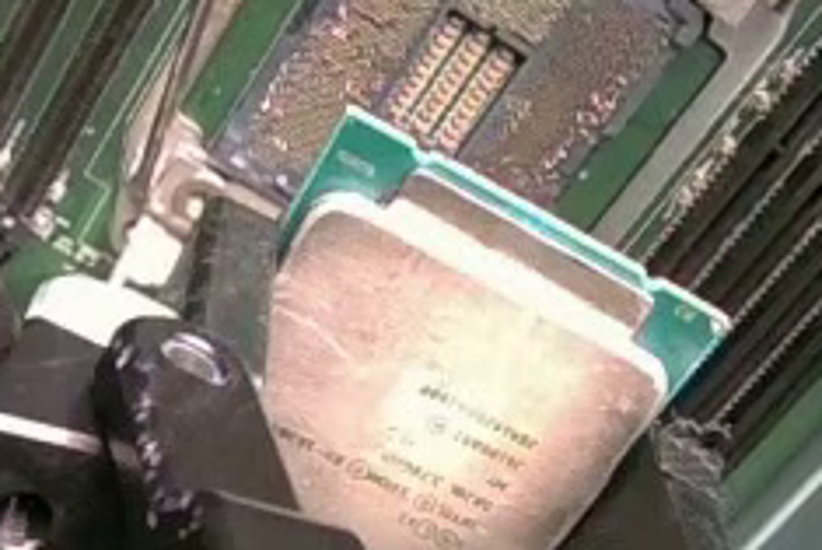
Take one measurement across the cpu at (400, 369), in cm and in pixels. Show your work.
Real span ~ 3.9 cm
Edges: (273, 296), (600, 485)
Apparent span = sqrt((600 - 273)**2 + (485 - 296)**2) = 378 px
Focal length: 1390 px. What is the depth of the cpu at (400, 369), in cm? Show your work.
Distance from the camera = focal length * real span / apparent span = 1390 * 3.9 / 378 = 14.3 cm
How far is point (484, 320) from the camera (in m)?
0.138
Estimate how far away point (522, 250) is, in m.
0.138
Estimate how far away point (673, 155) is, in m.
0.216
